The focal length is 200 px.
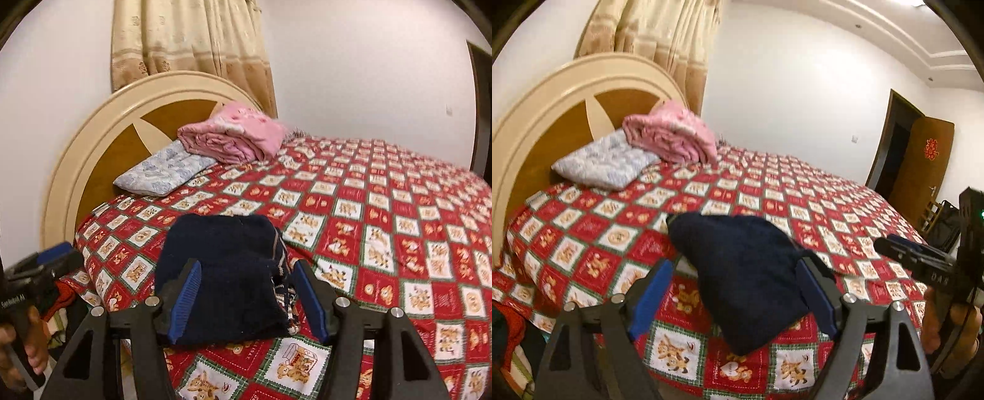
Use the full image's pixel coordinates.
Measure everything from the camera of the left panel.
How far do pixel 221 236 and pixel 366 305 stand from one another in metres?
0.288

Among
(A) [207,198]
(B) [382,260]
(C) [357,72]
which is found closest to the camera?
(B) [382,260]

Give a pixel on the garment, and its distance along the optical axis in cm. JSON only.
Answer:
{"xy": [224, 276], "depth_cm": 27.6}

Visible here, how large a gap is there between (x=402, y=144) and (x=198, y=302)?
7.532 feet

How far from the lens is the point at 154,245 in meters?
0.449

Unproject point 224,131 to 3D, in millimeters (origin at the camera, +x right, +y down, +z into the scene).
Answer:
(-98, -328, 898)

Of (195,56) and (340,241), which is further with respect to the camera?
(195,56)

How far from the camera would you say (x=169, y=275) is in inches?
10.79

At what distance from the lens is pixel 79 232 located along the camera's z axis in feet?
1.878

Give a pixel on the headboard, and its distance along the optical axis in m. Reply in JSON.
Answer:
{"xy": [93, 141], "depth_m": 0.646}

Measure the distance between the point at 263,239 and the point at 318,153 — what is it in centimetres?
82.1

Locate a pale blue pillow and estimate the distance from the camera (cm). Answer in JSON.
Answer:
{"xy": [167, 170], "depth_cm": 83.4}

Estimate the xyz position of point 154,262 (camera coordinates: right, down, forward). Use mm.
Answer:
(-207, 140, 395)

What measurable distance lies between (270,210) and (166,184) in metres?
0.407

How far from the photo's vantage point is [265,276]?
23.0 centimetres

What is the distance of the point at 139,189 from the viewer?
701 mm

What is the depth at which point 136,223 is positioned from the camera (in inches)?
21.85

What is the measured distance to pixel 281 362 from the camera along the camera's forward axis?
19.3 centimetres

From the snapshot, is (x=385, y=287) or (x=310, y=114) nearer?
(x=385, y=287)

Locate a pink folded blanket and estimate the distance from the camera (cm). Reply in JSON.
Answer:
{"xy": [234, 135], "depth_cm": 89.7}

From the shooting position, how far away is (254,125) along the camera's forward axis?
0.960 m
